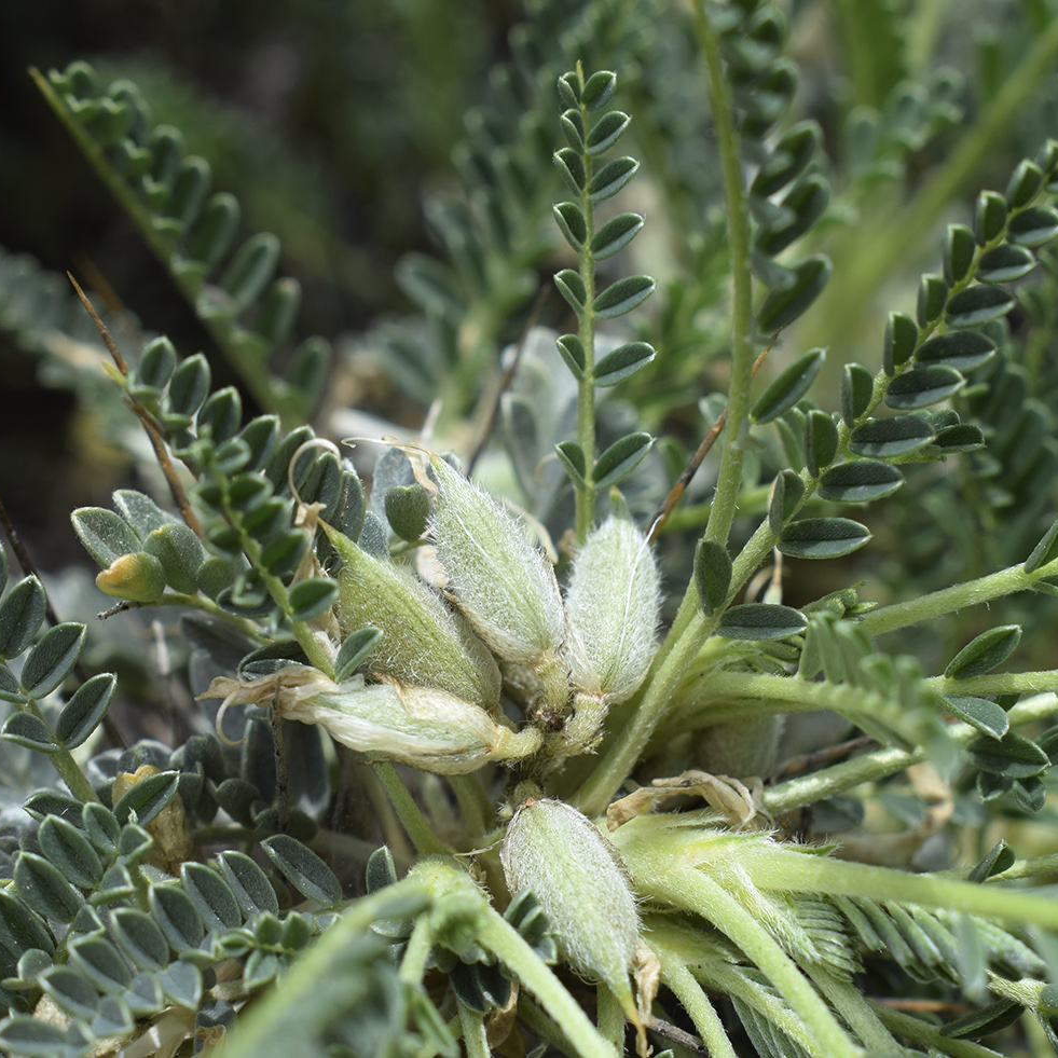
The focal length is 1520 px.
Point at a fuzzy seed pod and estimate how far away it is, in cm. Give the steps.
Location: (388, 720)
Opposite edges: (210, 684), (533, 751)
Span in the image = sqrt((533 - 210)**2 + (751 - 684)**2) = 330 px
Real span ~ 2.2 cm
Distance from the camera = focal length * real span / span in the image = 1520 * 2.2 / 330 = 10.1 cm
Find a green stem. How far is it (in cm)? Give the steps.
Location: (585, 344)
Opposite edges: (580, 64), (585, 539)
Span in the image = sqrt((585 - 580)**2 + (539 - 64)**2) = 475 px
Real span ~ 3.5 cm
Distance from the camera = focal length * real span / span in the image = 1520 * 3.5 / 475 = 11.2 cm
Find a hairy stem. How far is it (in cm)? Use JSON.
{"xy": [888, 761], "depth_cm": 10.9}
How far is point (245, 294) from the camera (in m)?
0.147
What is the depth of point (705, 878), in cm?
10.4
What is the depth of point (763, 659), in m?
0.108
